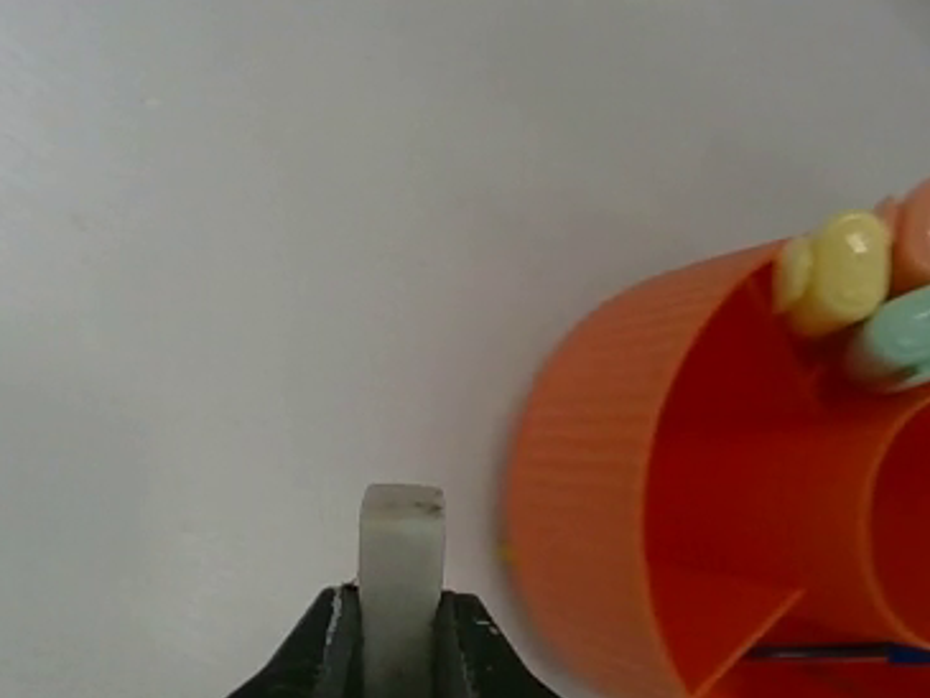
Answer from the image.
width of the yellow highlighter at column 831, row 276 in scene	1.1 inches
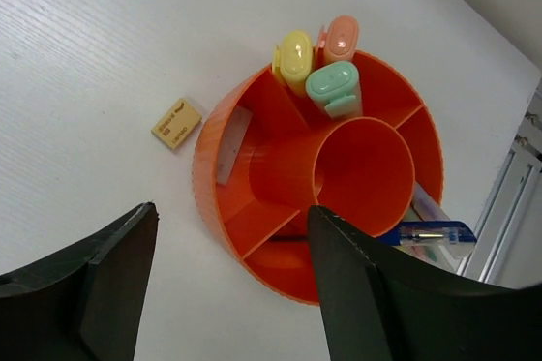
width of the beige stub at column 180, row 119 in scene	0.9 inches
